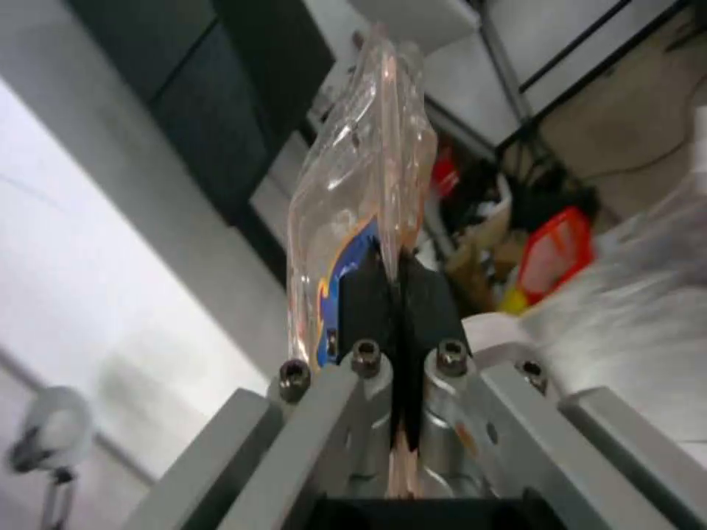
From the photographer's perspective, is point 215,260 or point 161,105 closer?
point 161,105

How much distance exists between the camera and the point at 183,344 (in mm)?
752

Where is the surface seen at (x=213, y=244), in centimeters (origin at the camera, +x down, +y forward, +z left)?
(-3.8, 81.9, 32.2)

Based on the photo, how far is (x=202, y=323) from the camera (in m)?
0.728

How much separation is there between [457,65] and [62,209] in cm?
254.5

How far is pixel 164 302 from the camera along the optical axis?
0.710 m

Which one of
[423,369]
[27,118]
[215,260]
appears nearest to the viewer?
[423,369]

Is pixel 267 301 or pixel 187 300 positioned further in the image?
pixel 267 301

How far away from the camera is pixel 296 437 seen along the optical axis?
0.067 metres

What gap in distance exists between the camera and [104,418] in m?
0.913

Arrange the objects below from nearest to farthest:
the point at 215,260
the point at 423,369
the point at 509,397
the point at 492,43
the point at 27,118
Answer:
1. the point at 509,397
2. the point at 423,369
3. the point at 27,118
4. the point at 215,260
5. the point at 492,43

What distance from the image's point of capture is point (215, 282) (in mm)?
791

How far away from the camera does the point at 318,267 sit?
14.7cm

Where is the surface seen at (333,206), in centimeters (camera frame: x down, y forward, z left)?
(-1.8, 14.1, 0.8)

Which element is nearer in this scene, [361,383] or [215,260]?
[361,383]

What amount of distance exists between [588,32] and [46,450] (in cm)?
302.2

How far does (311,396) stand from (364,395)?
0.014 m

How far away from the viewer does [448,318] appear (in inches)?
4.20

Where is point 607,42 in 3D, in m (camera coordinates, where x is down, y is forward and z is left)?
(-1.094, 2.320, -1.647)

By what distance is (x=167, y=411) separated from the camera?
2.823ft

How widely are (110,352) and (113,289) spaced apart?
0.508ft

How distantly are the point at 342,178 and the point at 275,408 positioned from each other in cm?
7.7
